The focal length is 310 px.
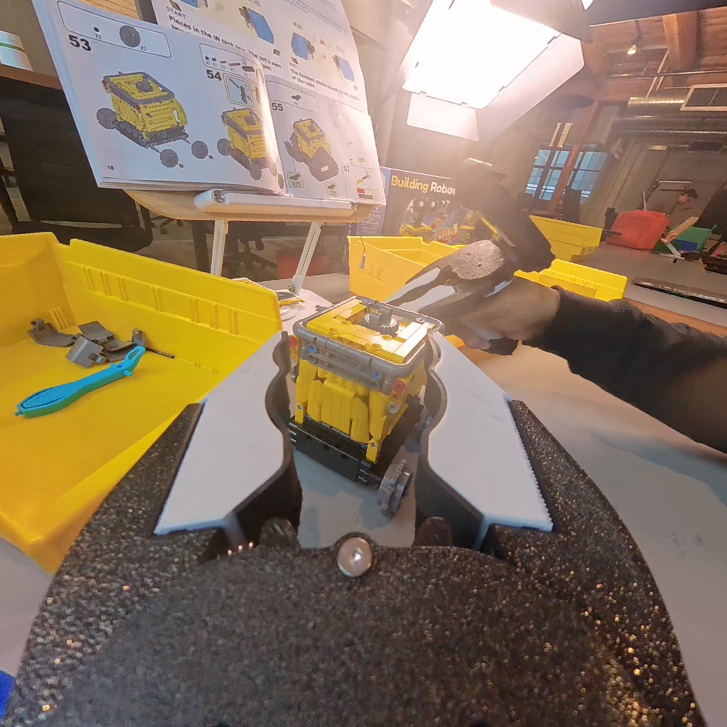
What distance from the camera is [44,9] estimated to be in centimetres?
22.3

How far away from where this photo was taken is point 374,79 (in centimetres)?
247.9

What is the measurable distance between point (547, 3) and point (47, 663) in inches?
28.46

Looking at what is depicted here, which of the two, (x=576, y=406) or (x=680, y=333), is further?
(x=576, y=406)

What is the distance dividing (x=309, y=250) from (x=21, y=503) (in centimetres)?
41.3

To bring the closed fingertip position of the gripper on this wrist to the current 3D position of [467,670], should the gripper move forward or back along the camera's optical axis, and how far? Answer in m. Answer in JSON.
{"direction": "back", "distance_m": 0.112}

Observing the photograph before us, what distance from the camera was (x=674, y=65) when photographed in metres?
4.336

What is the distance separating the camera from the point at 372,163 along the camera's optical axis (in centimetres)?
46.2

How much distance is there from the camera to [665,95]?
4550mm

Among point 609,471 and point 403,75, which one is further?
point 403,75

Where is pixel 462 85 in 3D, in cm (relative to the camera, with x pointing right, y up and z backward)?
(20.5, 57.7, -63.2)

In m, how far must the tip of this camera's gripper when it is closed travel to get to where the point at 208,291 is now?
0.212

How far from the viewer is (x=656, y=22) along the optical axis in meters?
3.926

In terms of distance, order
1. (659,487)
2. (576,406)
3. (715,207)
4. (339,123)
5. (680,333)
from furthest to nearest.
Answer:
1. (715,207)
2. (339,123)
3. (576,406)
4. (680,333)
5. (659,487)

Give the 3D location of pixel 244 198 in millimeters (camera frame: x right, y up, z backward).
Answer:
(-122, 170, -313)

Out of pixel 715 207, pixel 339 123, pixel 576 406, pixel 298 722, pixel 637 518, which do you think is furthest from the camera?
pixel 715 207

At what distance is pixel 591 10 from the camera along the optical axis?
2.670 m

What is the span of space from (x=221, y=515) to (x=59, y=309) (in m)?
0.435

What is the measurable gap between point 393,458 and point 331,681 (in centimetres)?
20.2

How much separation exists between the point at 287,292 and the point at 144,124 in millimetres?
287

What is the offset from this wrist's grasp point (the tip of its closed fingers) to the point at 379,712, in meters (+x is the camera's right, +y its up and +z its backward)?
(0.002, -0.057, 0.115)

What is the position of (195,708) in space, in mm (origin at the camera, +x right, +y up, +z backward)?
(-21, -42, -38)

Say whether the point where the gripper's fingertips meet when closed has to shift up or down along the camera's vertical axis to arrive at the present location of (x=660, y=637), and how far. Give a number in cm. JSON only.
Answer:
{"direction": "down", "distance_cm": 5.6}

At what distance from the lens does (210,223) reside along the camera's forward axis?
7.479 ft

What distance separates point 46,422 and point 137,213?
2.080m

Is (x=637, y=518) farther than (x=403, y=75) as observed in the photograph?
No

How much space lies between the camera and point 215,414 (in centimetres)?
8.7
